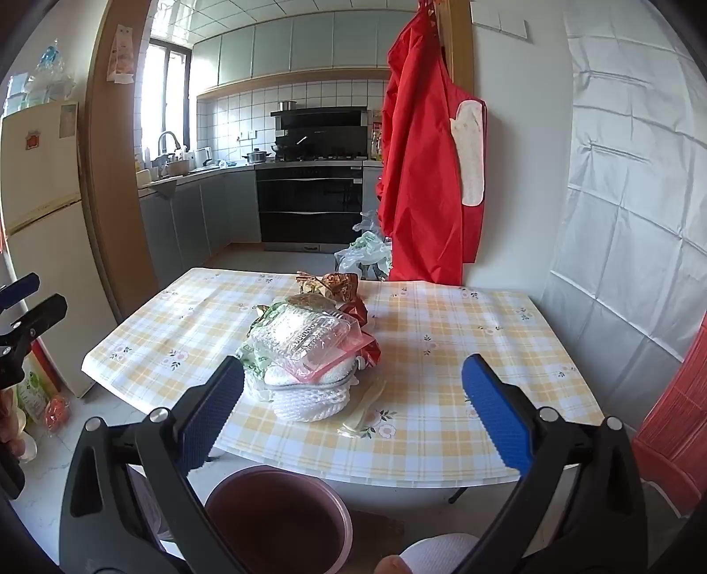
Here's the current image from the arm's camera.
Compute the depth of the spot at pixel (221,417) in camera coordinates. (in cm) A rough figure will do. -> roughly 8 cm
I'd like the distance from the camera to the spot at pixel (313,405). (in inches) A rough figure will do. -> roughly 15 in
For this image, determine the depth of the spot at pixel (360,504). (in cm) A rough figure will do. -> roughly 62 cm
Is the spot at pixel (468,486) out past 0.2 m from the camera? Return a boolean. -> true
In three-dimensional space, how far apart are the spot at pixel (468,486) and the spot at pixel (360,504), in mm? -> roughly 515 mm
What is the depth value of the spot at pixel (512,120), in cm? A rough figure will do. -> roughly 55 cm
